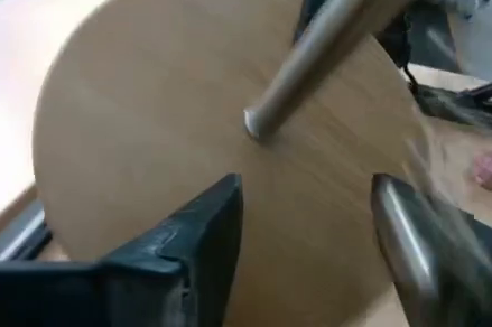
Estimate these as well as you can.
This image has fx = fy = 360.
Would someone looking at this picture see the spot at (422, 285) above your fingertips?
no

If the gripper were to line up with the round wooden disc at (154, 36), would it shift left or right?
left

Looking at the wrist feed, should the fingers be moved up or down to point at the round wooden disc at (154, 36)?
up

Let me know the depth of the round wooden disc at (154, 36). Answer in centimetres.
14.9

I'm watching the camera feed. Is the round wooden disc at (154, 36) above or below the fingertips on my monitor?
above

